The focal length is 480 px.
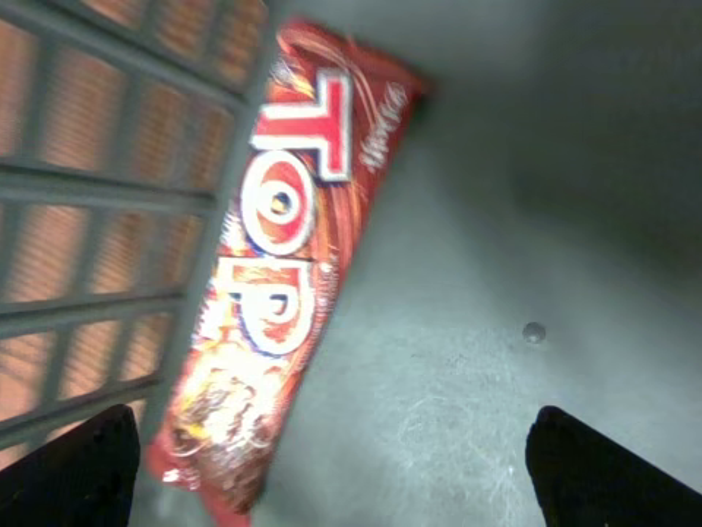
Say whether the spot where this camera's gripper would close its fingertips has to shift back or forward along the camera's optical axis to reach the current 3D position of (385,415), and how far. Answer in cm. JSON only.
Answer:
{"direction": "forward", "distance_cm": 7.3}

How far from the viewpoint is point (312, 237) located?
0.16 meters

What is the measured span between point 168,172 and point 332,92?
2.36 inches

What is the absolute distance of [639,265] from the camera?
0.14m

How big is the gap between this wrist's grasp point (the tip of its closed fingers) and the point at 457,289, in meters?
0.08

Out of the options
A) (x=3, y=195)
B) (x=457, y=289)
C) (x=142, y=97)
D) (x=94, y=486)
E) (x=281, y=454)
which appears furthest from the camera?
(x=281, y=454)

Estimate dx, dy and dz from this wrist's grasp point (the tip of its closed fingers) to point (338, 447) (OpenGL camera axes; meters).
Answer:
(0.000, -0.033, -0.079)

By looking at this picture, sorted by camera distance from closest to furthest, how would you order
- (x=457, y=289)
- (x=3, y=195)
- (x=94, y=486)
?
(x=94, y=486) < (x=3, y=195) < (x=457, y=289)

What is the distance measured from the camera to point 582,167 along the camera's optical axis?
144mm

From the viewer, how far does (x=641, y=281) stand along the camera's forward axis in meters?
0.14

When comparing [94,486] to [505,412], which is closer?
[94,486]

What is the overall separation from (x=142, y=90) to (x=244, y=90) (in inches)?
1.58

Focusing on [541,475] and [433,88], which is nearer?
[541,475]

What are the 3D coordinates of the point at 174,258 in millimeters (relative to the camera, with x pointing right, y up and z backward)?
(-66, 2, -174)

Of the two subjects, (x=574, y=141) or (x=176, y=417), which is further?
(x=176, y=417)

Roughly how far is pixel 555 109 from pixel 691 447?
10.7 cm

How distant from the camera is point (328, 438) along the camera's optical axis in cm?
17.5

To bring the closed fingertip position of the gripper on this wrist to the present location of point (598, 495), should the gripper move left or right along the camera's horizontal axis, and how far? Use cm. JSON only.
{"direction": "right", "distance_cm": 4.2}

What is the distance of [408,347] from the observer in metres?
0.16

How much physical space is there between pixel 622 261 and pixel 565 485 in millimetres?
84

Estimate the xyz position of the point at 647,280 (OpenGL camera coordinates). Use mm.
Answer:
(87, -5, -142)

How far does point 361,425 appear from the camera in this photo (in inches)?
6.72

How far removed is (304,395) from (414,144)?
0.10m

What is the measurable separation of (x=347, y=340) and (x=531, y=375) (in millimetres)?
61

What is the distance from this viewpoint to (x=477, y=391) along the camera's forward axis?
0.16 meters

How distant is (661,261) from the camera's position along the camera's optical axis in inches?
5.52

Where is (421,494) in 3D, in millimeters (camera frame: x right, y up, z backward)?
(25, -80, -166)
